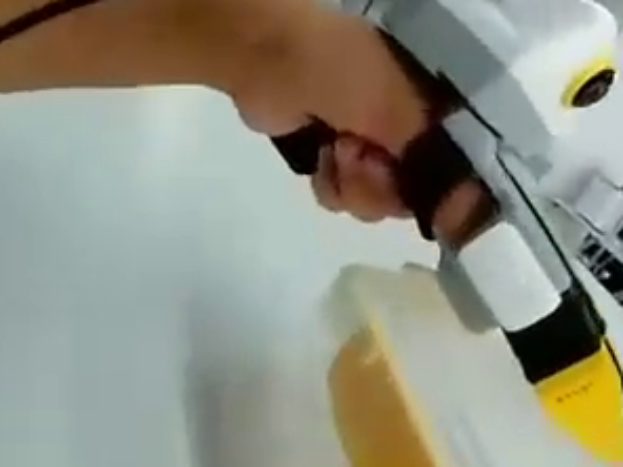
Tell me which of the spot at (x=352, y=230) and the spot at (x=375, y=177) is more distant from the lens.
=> the spot at (x=352, y=230)
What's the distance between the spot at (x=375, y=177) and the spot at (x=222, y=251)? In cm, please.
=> roughly 14.0 cm
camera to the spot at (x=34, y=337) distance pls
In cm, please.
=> roughly 15.9 cm
